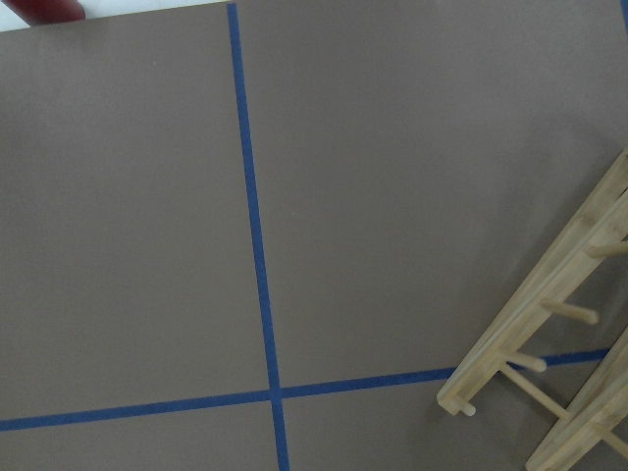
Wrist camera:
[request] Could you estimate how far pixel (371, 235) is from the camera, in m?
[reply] 0.441 m
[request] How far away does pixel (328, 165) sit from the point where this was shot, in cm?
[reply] 44.9 cm
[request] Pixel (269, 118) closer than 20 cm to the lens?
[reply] No
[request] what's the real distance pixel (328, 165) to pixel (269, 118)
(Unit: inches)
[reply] 3.0 in
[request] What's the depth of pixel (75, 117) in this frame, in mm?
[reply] 459 mm
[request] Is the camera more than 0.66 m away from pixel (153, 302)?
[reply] No
